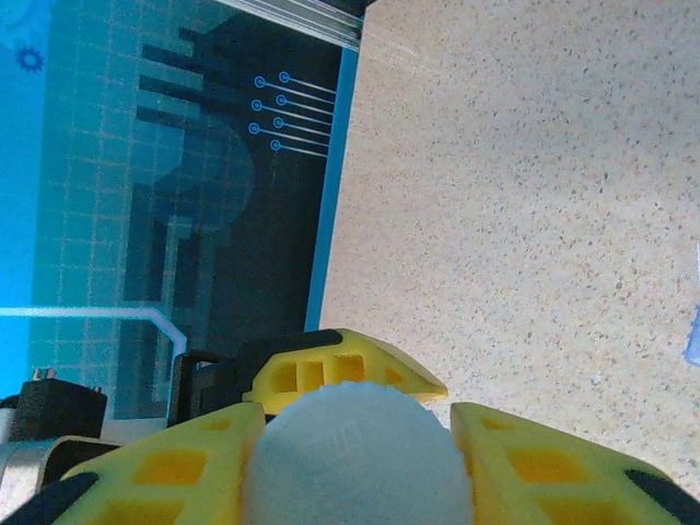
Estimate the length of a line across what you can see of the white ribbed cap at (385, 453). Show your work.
Real size ~ 3.6 cm
Opposite edges: (254, 453), (461, 453)
Size in pixels = 461 - 254 = 207 px
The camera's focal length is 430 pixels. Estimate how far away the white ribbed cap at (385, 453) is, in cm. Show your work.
Depth = focal length * real size / size in pixels = 430 * 3.6 / 207 = 7.5 cm
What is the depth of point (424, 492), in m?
0.07
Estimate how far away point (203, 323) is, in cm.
69.5
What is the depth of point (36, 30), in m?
0.54
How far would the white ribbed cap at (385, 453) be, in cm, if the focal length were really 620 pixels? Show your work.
Depth = focal length * real size / size in pixels = 620 * 3.6 / 207 = 10.8 cm
